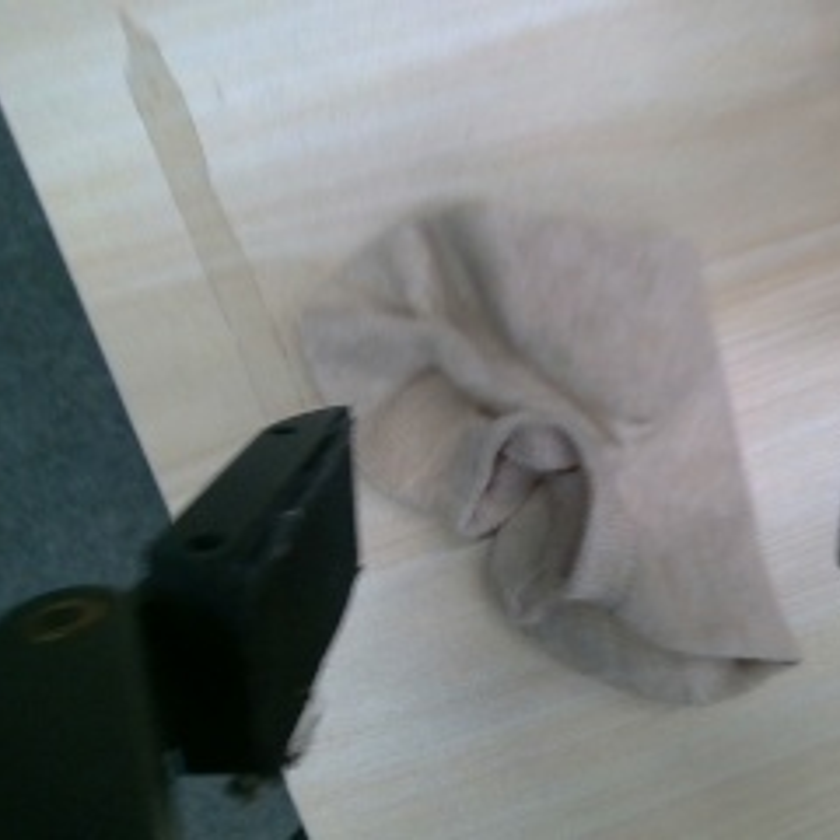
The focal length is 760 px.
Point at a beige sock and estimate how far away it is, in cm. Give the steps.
Pixel: (509, 341)
Edges: (475, 206), (597, 674)
Size in pixels = √((597 − 475)² + (674 − 206)²) = 484 px
Actual size ≈ 11.6 cm
Depth = focal length × actual size / size in pixels = 760 × 11.6 / 484 = 18.2 cm
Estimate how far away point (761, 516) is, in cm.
18.8
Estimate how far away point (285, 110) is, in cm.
16.5
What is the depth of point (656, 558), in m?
0.186
